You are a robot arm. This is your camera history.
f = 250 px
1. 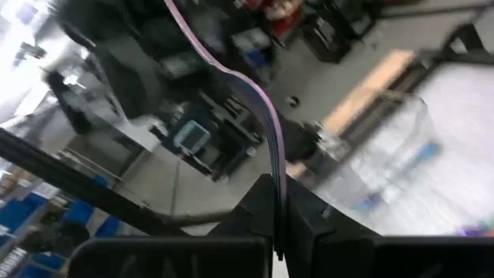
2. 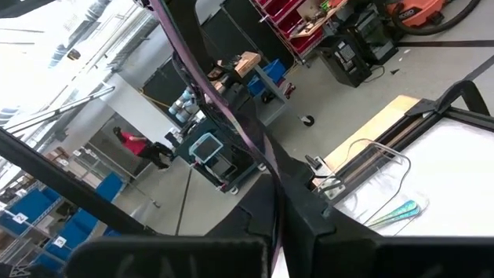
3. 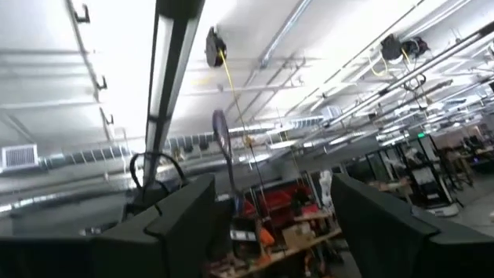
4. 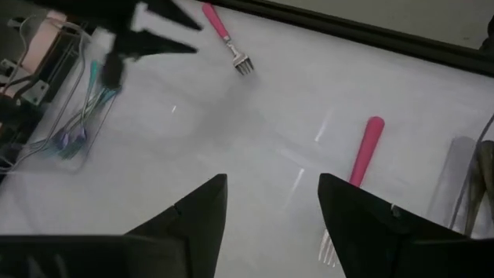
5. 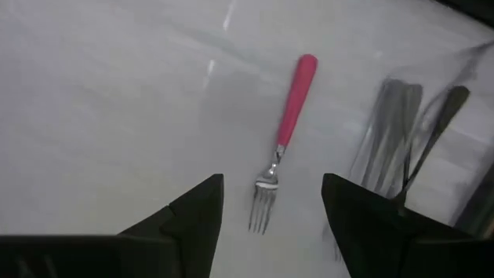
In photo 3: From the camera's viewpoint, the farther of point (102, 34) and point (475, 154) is point (475, 154).
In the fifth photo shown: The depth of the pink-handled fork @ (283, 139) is 0.27 m.
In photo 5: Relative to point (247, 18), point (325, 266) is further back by 0.06 m.
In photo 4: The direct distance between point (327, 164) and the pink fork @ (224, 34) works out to 0.27 m.
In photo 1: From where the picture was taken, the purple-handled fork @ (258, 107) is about 0.10 m away.
